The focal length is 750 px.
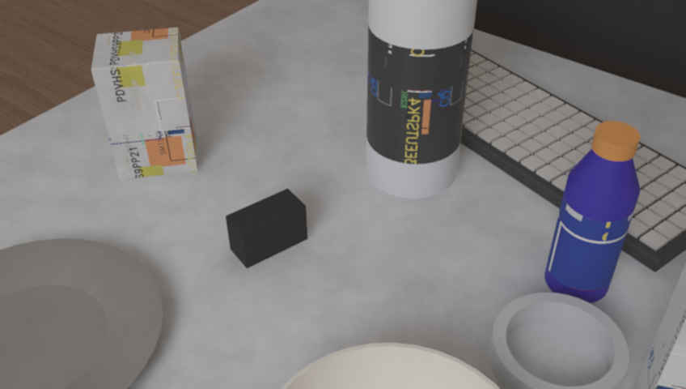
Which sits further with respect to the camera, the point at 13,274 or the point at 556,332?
the point at 13,274

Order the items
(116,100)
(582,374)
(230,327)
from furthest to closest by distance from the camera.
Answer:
(116,100) > (230,327) > (582,374)

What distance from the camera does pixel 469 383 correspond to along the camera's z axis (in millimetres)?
486

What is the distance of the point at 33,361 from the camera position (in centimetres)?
54.7

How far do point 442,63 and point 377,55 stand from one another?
0.055 meters

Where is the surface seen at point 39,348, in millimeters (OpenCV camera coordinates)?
(-227, 115, 556)

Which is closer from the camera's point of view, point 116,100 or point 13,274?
point 13,274

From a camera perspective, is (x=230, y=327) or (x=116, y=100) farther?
(x=116, y=100)

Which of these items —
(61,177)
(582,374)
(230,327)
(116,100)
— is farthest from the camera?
(61,177)

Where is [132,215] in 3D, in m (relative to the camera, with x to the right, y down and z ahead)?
(-0.191, 0.019, 0.676)

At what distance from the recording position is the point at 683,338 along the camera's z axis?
0.427 m

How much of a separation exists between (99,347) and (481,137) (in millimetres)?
405

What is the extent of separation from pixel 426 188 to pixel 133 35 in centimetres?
30.2

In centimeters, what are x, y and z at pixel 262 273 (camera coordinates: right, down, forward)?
(-6.7, 6.6, 61.9)

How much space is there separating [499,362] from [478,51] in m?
0.478

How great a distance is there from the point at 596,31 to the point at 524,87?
0.527 ft

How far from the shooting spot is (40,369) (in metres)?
0.541

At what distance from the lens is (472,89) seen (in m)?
0.803

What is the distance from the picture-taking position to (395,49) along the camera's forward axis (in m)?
0.598

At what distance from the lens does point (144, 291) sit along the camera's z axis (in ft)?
1.925

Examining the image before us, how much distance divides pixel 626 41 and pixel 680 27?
0.064m

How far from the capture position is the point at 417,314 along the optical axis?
0.585 metres

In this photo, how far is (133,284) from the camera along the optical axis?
0.594 m
